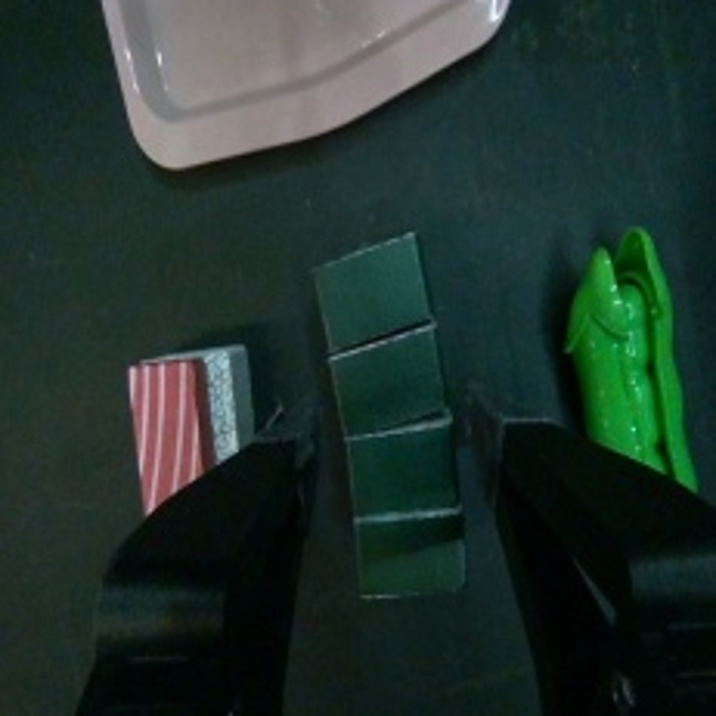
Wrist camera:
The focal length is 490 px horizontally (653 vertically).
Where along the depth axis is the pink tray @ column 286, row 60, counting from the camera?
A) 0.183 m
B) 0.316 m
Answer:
A
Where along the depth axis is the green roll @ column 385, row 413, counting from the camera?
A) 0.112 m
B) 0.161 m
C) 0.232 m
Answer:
B
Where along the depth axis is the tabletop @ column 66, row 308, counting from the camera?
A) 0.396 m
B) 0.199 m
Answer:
B
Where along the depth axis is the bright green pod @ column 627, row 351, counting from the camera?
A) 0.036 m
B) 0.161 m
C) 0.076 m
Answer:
B
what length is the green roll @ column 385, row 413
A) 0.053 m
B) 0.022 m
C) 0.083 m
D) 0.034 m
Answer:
D
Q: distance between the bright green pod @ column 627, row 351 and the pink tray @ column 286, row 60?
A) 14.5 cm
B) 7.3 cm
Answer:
A
